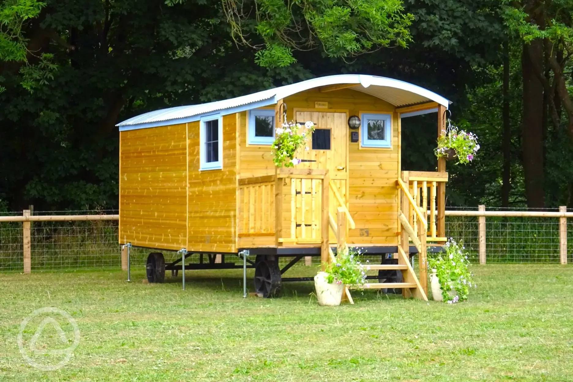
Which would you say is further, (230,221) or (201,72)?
(201,72)

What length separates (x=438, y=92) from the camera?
2178 cm

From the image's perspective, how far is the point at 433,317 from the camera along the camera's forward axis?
358 inches

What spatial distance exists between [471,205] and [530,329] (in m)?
20.1

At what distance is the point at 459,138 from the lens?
12.2m

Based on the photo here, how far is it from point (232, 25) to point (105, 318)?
941 cm

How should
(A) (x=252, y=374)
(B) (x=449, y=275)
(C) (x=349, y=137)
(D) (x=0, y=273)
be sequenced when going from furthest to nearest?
1. (D) (x=0, y=273)
2. (C) (x=349, y=137)
3. (B) (x=449, y=275)
4. (A) (x=252, y=374)

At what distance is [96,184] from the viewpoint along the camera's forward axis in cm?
2119

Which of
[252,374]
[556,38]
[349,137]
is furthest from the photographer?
[556,38]

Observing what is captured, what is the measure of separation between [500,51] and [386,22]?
5.49 meters

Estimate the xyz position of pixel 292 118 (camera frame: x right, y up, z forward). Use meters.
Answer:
(0.08, 1.02, 12.59)

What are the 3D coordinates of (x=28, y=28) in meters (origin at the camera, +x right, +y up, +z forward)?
(-5.70, 3.58, 19.66)

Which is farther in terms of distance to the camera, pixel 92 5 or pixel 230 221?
pixel 92 5

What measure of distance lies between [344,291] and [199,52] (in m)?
10.9

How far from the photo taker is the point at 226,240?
12.4 m

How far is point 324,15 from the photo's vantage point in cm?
1791

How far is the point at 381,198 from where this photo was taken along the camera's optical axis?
12961 millimetres

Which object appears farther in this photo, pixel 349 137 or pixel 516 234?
pixel 516 234

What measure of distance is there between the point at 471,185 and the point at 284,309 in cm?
2015

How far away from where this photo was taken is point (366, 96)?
12992mm

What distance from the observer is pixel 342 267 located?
414 inches

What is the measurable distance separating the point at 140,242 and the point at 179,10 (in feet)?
22.5

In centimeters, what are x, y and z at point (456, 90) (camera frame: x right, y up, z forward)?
(426, 251, 2222)
